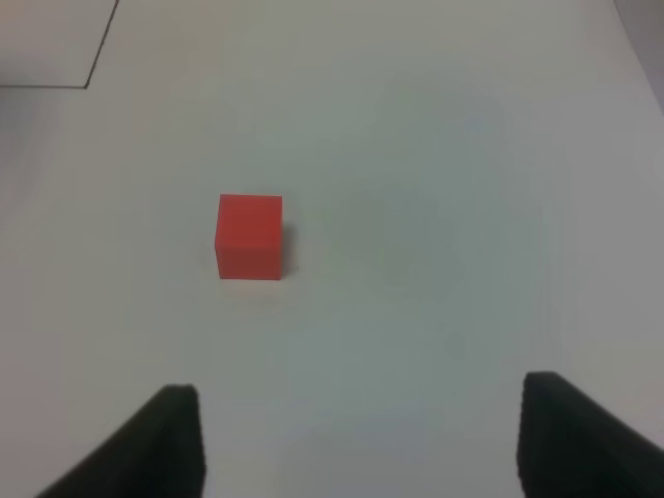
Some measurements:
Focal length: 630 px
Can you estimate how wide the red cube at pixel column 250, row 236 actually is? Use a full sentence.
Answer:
The true width of the red cube at pixel column 250, row 236 is 41 millimetres.
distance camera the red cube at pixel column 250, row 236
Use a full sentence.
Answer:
The depth of the red cube at pixel column 250, row 236 is 387 millimetres.
